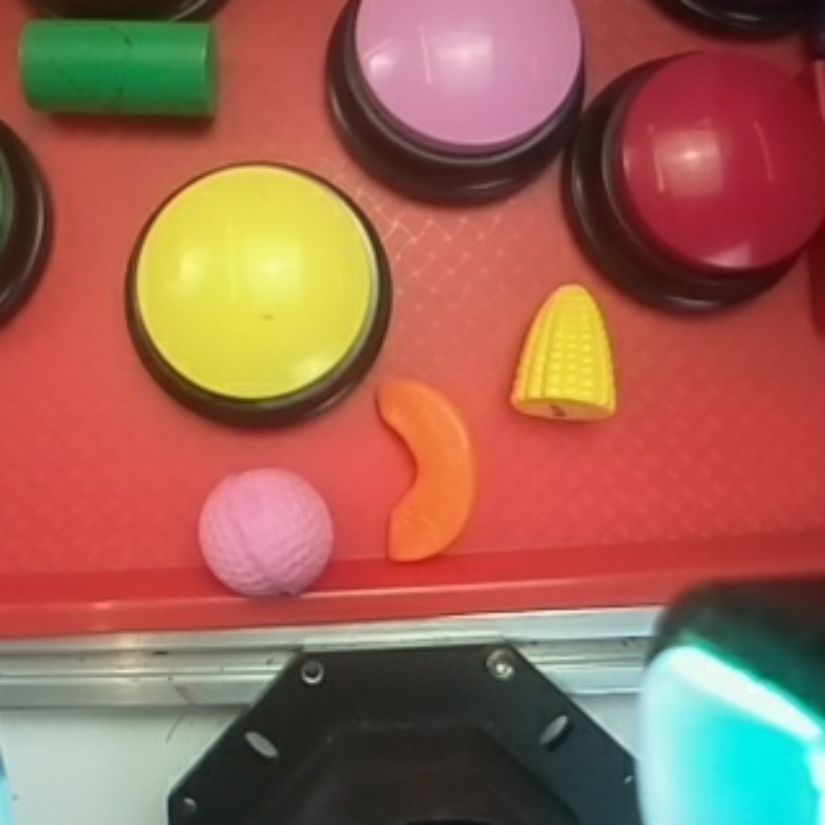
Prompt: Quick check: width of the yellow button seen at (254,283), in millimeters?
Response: 82

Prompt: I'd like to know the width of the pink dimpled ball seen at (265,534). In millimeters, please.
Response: 42

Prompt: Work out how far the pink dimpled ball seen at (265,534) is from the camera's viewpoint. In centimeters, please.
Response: 25.8

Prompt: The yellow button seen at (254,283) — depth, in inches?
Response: 10.3

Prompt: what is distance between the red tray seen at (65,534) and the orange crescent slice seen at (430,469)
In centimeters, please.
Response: 12.5

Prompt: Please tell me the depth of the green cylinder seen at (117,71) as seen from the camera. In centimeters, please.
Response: 27.5

